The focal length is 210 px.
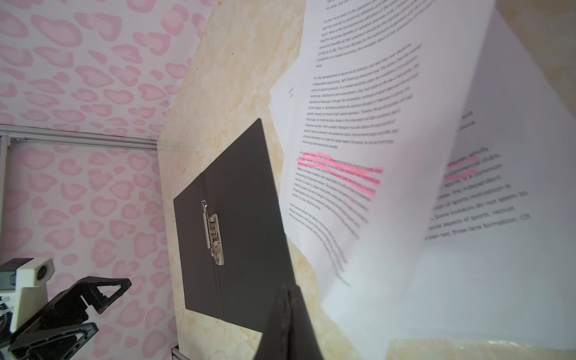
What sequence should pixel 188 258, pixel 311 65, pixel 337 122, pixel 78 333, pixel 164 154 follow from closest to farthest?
pixel 337 122 → pixel 311 65 → pixel 78 333 → pixel 188 258 → pixel 164 154

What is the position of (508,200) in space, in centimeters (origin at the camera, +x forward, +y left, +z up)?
(13.4, -14.3, -1.2)

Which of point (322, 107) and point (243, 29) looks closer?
point (322, 107)

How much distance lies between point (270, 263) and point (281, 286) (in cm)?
3.4

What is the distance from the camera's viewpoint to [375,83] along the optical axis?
0.194 m

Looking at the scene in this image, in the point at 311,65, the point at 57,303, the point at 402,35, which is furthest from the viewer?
the point at 57,303

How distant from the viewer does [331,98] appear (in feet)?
0.751

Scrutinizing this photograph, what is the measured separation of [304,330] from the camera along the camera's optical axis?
2.62 inches

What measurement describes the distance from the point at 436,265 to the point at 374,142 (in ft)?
0.356

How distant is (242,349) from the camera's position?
377mm

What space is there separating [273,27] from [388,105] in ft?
0.705

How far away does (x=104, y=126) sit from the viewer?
0.717 metres

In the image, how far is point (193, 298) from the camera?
549mm

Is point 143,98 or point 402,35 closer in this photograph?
point 402,35

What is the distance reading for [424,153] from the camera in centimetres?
16.6

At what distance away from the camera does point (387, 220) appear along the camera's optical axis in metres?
0.188

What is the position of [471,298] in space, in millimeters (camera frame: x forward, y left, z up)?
(147, -131, -79)

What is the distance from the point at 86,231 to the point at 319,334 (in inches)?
32.24

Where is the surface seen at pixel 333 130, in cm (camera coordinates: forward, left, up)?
(22.8, -5.1, 5.1)

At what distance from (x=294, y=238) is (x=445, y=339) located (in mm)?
166

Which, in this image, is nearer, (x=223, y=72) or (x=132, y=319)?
(x=223, y=72)

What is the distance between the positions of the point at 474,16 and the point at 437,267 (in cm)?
17.3

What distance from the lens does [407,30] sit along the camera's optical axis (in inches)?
6.86
